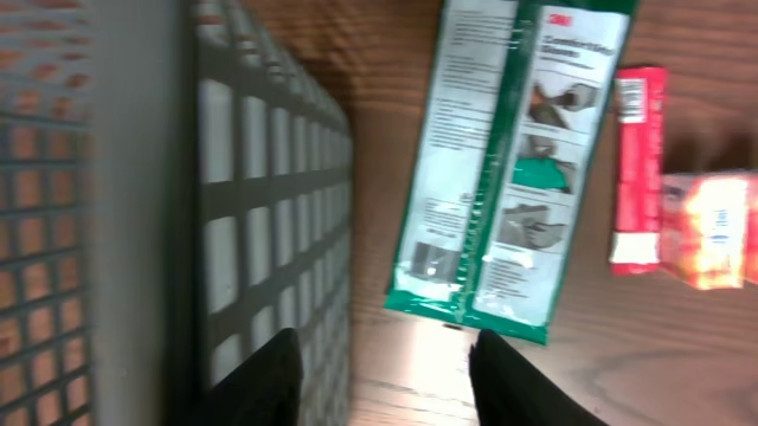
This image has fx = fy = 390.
move to the red packet at column 641, row 82 in tool frame	8 inches to the right, 1 inch up and 9 inches forward
